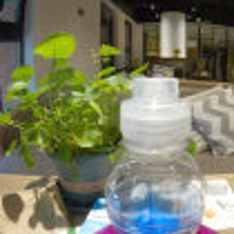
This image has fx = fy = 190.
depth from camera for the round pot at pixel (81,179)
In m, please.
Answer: 0.309 m
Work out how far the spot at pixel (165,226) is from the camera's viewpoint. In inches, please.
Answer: 3.3 in
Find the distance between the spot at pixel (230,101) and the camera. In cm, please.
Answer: 106.2 cm
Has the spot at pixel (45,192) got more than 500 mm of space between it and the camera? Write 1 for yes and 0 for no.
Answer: 0
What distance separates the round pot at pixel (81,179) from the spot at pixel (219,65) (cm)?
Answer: 617.5 cm
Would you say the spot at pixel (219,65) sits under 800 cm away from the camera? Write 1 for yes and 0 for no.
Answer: 1
